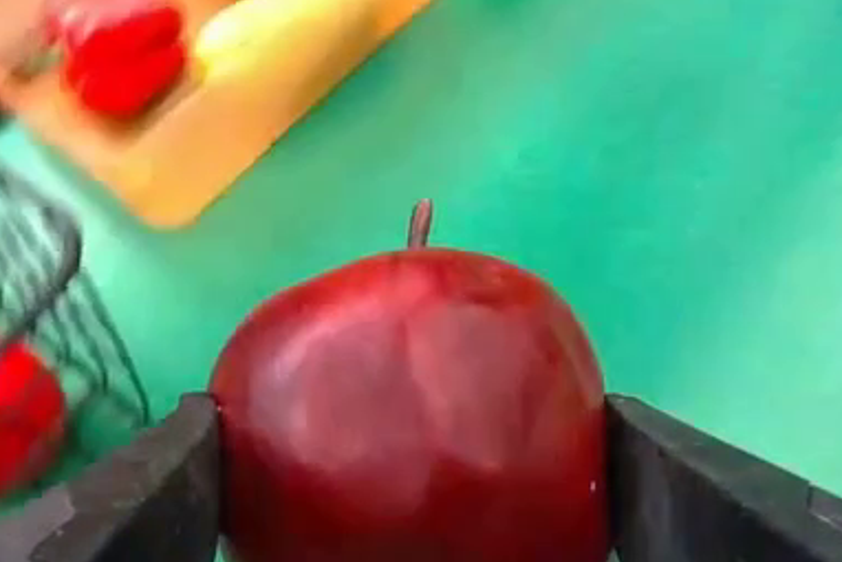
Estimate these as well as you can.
How far am I from the red apple located at 413,459, measured at the fingertips? Spell it out.
Answer: two centimetres
